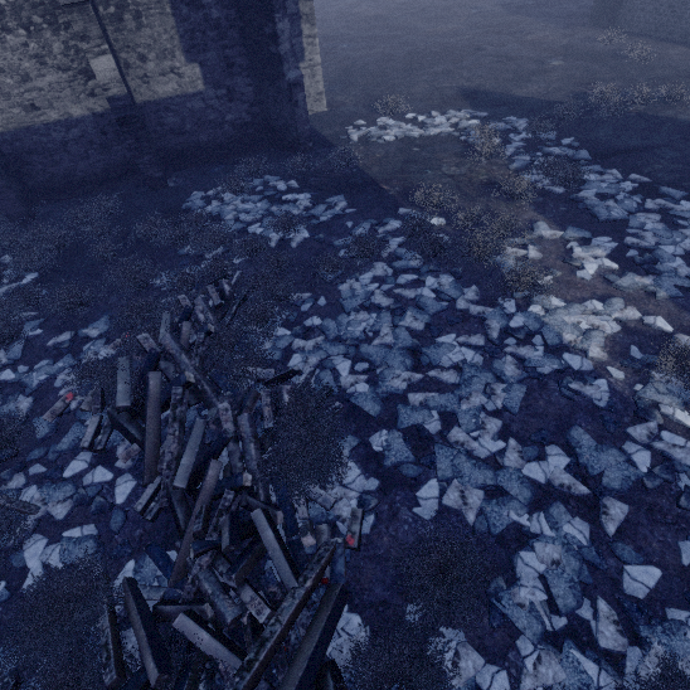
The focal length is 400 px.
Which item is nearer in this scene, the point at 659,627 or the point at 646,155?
the point at 659,627

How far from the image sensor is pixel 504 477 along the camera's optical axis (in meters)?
5.61

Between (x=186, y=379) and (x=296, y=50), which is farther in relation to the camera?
(x=296, y=50)

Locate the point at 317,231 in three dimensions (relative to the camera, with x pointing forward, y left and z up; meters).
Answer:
(10.83, 0.72, 3.01)

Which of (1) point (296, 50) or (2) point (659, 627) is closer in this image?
(2) point (659, 627)

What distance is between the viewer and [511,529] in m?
5.20

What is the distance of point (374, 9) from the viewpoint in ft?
106

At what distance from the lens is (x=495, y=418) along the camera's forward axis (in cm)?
627

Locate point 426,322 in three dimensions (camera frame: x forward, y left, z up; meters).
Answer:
(7.90, -1.59, 0.42)

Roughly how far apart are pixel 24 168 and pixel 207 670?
15337mm

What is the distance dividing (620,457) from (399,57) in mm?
23408

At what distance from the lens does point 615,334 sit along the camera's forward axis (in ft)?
23.9

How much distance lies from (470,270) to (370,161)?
21.3ft

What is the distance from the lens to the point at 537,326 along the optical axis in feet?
24.6

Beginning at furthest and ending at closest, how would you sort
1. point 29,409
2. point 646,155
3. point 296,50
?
point 296,50 > point 646,155 > point 29,409

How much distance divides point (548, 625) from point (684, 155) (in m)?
13.1

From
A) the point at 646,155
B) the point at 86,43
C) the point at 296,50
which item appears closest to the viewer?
the point at 86,43

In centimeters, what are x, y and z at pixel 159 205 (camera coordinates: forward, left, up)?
(1288, 586, 437)

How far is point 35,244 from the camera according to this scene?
38.1ft

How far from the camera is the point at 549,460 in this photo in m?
5.71

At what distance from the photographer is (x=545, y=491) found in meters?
5.50

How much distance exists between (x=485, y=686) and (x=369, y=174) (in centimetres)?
1246

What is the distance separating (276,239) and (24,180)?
370 inches
